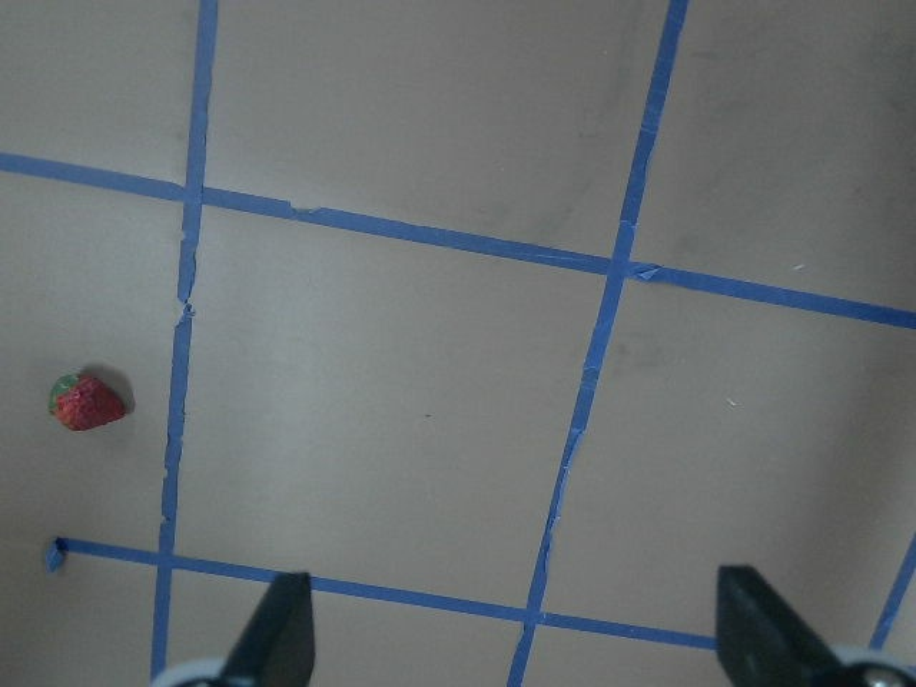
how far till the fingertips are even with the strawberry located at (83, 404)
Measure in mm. Around 214 millimeters
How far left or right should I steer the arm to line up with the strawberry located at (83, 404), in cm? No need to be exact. 23 centimeters left
